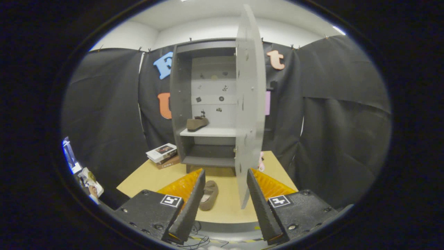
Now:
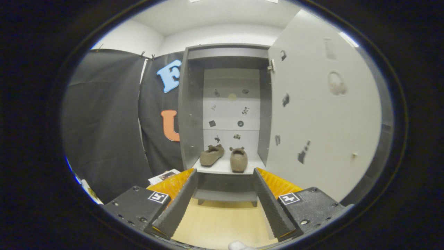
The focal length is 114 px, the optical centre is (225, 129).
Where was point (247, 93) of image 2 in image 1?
[226, 74]
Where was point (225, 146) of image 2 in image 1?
[209, 117]
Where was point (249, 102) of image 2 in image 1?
[228, 82]
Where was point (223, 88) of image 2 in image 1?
[207, 72]
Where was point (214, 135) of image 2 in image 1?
[201, 109]
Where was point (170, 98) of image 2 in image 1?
[165, 83]
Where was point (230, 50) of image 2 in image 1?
[208, 43]
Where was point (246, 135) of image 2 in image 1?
[226, 108]
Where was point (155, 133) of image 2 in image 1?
[152, 113]
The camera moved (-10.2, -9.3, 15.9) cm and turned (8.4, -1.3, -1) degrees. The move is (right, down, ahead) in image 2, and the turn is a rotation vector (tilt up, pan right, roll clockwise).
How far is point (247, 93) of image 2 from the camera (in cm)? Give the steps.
Same point in image 1: (226, 74)
Lens distortion: too large to triangulate
Estimated depth ~ 66.5 cm
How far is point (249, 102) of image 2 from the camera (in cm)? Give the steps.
Same point in image 1: (228, 82)
Lens distortion: too large to triangulate
Estimated depth ~ 67.2 cm
